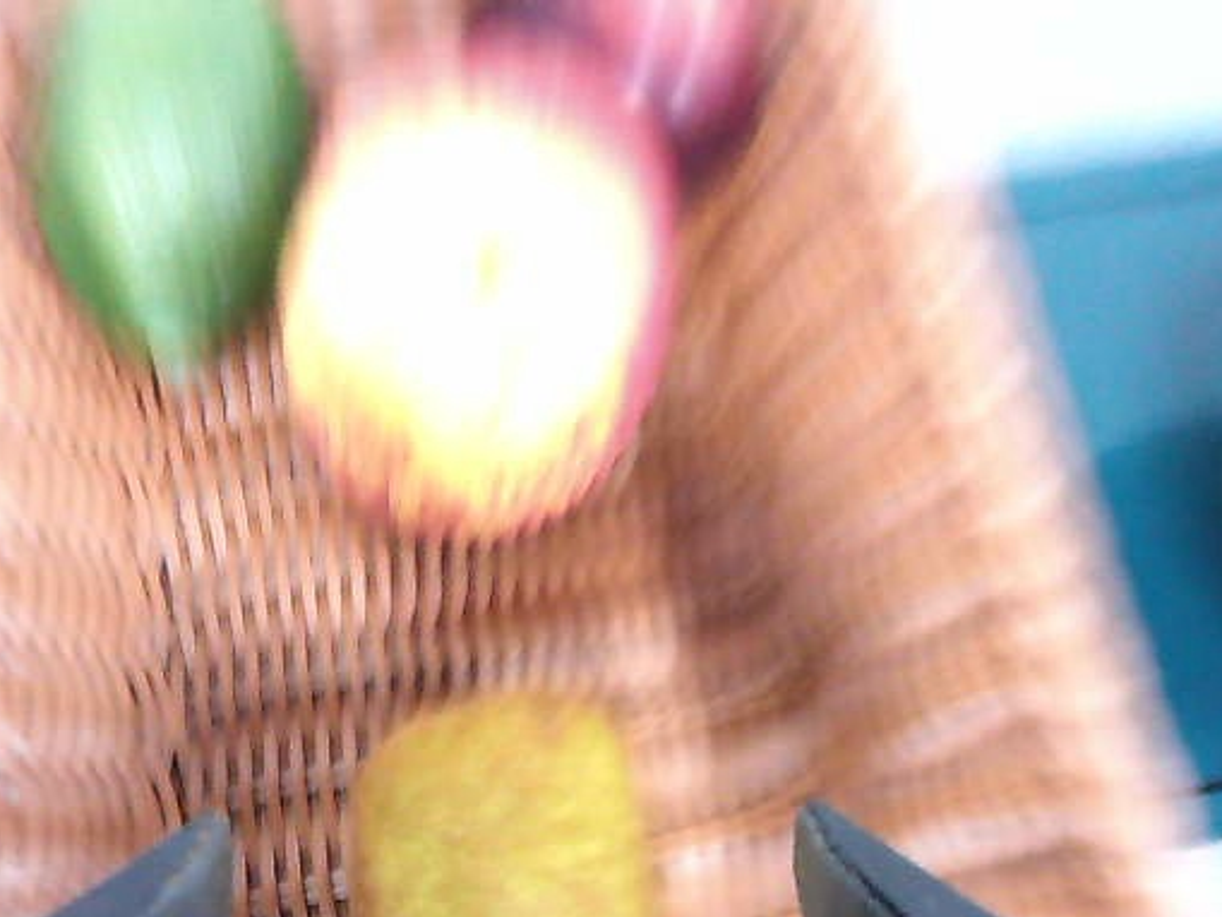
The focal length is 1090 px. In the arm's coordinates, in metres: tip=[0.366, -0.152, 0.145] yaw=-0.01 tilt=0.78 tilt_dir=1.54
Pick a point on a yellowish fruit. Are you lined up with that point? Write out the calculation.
Yellowish fruit: at (505, 910)
Spot straight below the gripper: (519, 905)
Gap right in the image ≈ -0.002 m
Gap up in the image ≈ 0.000 m
Image right, in the arm's axes = (cos(yaw), sin(yaw)) = (cos(-0.01), sin(-0.01)) = (1.000, -0.010)
Image up, in the arm's axes = (-sin(yaw), cos(yaw)) = (0.010, 1.000)
Move = gap right × image right + gap up × image up = -0.002 × (1.000, -0.010) + 0.000 × (0.010, 1.000) = (-0.002, 0.000) m
Goal = tip + move = (0.366, -0.152) + (-0.002, 0.000) = (0.364, -0.152) m
Length of the move = √((-0.002)² + 0.000²) = 0.002 m
Lined up (within 0.02 m)? 0.002 < 0.02, so yes
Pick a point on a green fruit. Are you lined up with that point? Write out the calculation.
Green fruit: at (169, 171)
Spot straight below the gripper: (519, 905)
Gap right in the image ≈ -0.065 m
Gap up in the image ≈ 0.133 m
Image right, in the arm's axes = (cos(yaw), sin(yaw)) = (cos(-0.01), sin(-0.01)) = (1.000, -0.010)
Image up, in the arm's axes = (-sin(yaw), cos(yaw)) = (0.010, 1.000)
Move = gap right × image right + gap up × image up = -0.065 × (1.000, -0.010) + 0.133 × (0.010, 1.000) = (-0.064, 0.134) m
Goal = tip + move = (0.366, -0.152) + (-0.064, 0.134) = (0.302, -0.018) m
Length of the move = √((-0.064)² + 0.134²) = 0.148 m
Lined up (within 0.02 m)? 0.148 ≥ 0.02, so no
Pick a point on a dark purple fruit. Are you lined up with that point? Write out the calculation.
Dark purple fruit: at (692, 61)
Spot straight below the gripper: (519, 905)
Gap right in the image ≈ 0.034 m
Gap up in the image ≈ 0.155 m
Image right, in the arm's axes = (cos(yaw), sin(yaw)) = (cos(-0.01), sin(-0.01)) = (1.000, -0.010)
Image up, in the arm's axes = (-sin(yaw), cos(yaw)) = (0.010, 1.000)
Move = gap right × image right + gap up × image up = 0.034 × (1.000, -0.010) + 0.155 × (0.010, 1.000) = (0.036, 0.155) m
Goal = tip + move = (0.366, -0.152) + (0.036, 0.155) = (0.402, 0.003) m
Length of the move = √(0.036² + 0.155²) = 0.159 m
Lined up (within 0.02 m)? 0.159 ≥ 0.02, so no
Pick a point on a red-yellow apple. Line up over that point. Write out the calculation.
Red-yellow apple: at (478, 313)
Spot straight below the gripper: (519, 905)
Gap right in the image ≈ -0.007 m
Gap up in the image ≈ 0.094 m
Image right, in the arm's axes = (cos(yaw), sin(yaw)) = (cos(-0.01), sin(-0.01)) = (1.000, -0.010)
Image up, in the arm's axes = (-sin(yaw), cos(yaw)) = (0.010, 1.000)
Move = gap right × image right + gap up × image up = -0.007 × (1.000, -0.010) + 0.094 × (0.010, 1.000) = (-0.006, 0.094) m
Goal = tip + move = (0.366, -0.152) + (-0.006, 0.094) = (0.360, -0.058) m
Length of the move = √((-0.006)² + 0.094²) = 0.094 m
Already lined up (within 0.02 m)? 0.094 ≥ 0.02, so no
